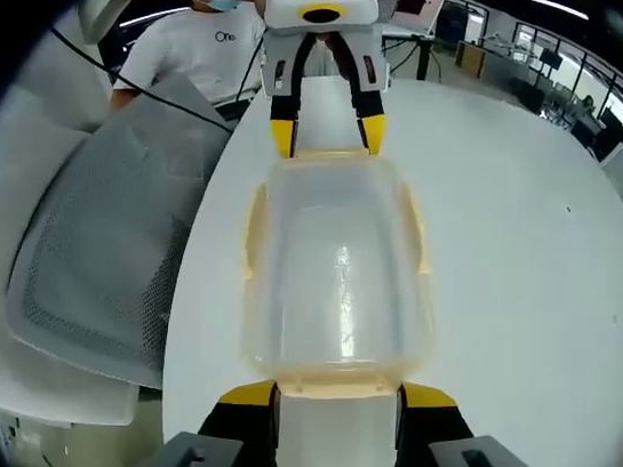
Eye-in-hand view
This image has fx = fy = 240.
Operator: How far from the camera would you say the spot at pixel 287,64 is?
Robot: approx. 17.0 cm
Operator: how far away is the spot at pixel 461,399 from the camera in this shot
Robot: approx. 13.1 cm
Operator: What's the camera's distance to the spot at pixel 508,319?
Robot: approx. 16.2 cm
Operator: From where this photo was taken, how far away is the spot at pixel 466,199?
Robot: approx. 25.3 cm
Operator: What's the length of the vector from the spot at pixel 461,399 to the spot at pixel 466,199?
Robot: approx. 22.8 cm
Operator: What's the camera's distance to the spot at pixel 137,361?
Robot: approx. 16.0 cm
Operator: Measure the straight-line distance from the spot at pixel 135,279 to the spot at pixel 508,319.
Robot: approx. 38.7 cm
